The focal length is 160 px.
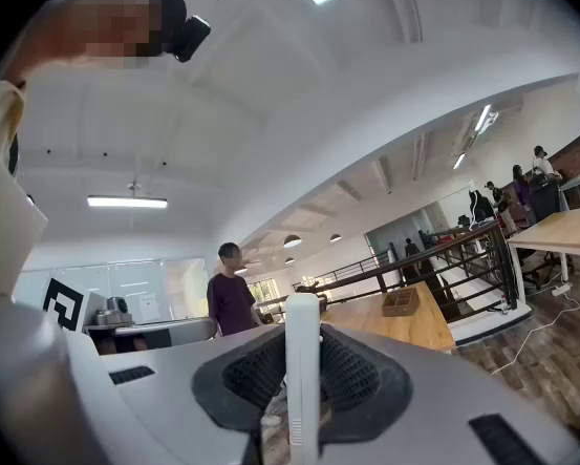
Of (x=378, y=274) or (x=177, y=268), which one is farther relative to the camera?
(x=177, y=268)

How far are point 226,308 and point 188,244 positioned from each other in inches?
124.83

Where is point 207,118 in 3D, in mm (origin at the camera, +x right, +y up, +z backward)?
(-1454, 1992, -2316)

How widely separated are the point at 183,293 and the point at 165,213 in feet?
6.783

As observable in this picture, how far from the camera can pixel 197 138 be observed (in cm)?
259.0

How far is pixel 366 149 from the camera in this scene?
1.714 m

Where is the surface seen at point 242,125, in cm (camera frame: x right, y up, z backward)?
(-90.8, 202.0, -268.3)

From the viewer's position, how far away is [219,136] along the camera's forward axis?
2744 millimetres

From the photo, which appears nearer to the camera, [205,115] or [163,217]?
[205,115]

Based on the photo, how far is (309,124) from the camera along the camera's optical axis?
7.548 ft

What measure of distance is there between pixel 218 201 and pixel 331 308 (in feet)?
12.206

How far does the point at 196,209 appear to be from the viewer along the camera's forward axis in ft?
13.727

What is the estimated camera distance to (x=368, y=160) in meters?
1.800

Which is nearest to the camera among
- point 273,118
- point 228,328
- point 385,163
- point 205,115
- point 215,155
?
point 228,328

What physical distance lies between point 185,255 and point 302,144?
144.74 inches

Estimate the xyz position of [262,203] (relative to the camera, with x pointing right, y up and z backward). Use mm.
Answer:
(-494, 533, -2851)

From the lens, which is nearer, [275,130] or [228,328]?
[228,328]

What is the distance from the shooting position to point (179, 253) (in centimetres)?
357.7

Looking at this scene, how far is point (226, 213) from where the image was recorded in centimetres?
372.1

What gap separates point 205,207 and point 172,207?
0.885 meters

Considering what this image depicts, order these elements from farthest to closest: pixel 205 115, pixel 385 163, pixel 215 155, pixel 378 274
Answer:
1. pixel 385 163
2. pixel 215 155
3. pixel 205 115
4. pixel 378 274

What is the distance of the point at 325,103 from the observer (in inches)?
83.60

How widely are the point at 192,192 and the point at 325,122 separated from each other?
3.318m
